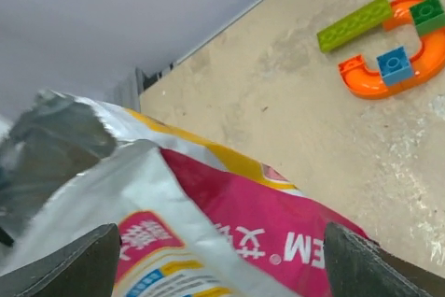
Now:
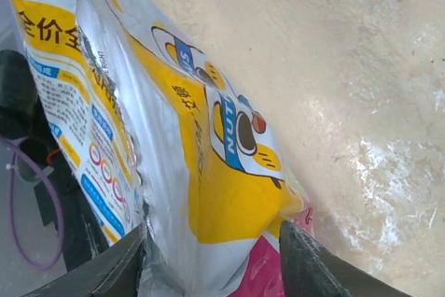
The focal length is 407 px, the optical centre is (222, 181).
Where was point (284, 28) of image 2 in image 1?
[312, 150]
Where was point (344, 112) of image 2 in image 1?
hidden
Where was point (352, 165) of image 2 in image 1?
hidden
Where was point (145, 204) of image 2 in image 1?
moved
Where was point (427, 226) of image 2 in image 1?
out of view
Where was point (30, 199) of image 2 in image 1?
hidden
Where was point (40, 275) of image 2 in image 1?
out of view
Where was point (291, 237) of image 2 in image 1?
on the gripper
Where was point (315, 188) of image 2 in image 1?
out of view
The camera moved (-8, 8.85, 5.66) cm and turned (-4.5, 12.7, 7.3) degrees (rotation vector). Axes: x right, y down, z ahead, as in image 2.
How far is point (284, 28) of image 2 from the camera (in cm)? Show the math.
In image 1: (312, 150)
Lens distortion: small
Without the rotation = (312, 150) rotated by (4.5, -12.7, -7.3) degrees = (214, 113)
Disparity in y = 113 - 28 = 85 px
Pixels from centre = 113 - 181 = -68 px
Depth = (focal length * move down - pixels from centre * move ahead) / disparity = (407 * 8.85 - (-68) * 5.66) / 85 = (3601.95 - (-384.88)) / 85 = 3986.83 / 85 = 46.9 cm
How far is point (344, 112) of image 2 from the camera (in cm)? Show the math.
In image 1: hidden, so can't triangulate
Depth: about 40.7 cm
